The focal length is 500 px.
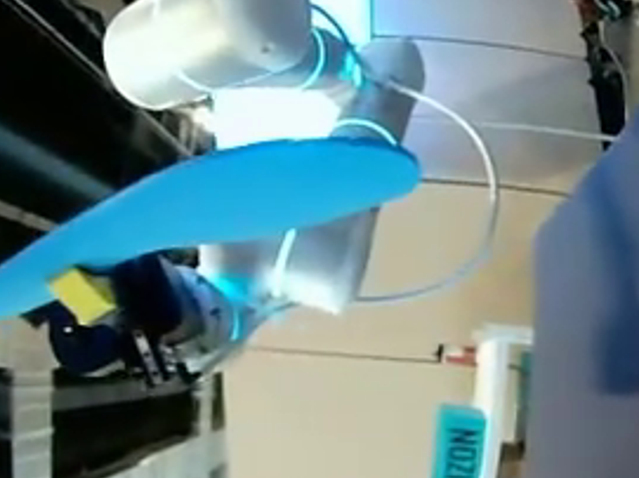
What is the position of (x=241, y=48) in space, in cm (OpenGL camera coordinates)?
(-6.2, 15.8, -38.5)

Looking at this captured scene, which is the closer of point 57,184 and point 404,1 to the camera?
point 404,1

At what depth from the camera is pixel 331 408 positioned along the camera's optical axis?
225.9cm

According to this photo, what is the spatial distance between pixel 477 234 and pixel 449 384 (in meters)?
0.697

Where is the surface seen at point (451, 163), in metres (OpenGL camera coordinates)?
(0.597, 0.359, -2.220)

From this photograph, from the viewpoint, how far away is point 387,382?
2.203 m

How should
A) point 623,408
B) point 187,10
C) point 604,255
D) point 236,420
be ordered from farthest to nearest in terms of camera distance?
point 236,420 → point 604,255 → point 623,408 → point 187,10

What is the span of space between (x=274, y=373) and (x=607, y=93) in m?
2.165

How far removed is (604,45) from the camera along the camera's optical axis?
6.983ft

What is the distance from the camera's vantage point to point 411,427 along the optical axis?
85.27 inches

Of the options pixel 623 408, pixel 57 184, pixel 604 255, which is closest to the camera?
pixel 623 408

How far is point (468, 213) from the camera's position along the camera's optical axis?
7.144 feet

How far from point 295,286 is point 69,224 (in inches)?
11.92

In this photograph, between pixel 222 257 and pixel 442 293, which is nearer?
pixel 222 257

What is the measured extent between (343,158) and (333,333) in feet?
6.800

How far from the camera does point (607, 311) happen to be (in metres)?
0.575

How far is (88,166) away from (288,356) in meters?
4.277

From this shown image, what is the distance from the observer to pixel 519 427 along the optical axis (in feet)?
5.782

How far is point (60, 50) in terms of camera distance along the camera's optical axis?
500.7 cm

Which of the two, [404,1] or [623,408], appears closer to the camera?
[623,408]

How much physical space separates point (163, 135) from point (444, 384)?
572.5 centimetres

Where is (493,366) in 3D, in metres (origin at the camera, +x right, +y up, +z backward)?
(0.631, -0.441, -1.673)

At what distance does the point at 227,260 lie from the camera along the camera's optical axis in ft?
1.665
